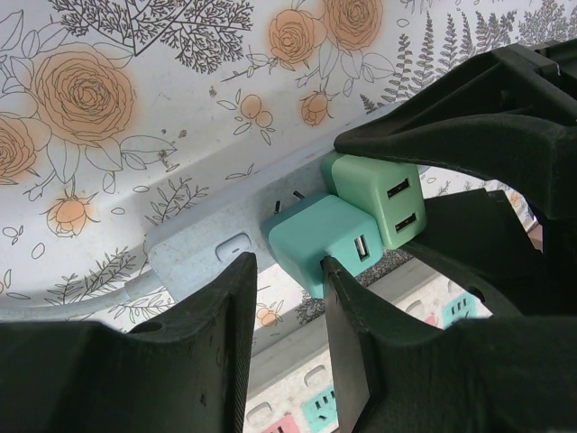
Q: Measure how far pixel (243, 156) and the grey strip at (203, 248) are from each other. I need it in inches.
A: 2.2 in
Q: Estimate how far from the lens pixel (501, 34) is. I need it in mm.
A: 249 mm
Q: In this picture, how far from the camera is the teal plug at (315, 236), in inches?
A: 6.0 in
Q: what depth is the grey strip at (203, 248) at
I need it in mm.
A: 172 mm
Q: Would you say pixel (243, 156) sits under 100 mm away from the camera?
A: no
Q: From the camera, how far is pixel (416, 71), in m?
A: 0.228 m
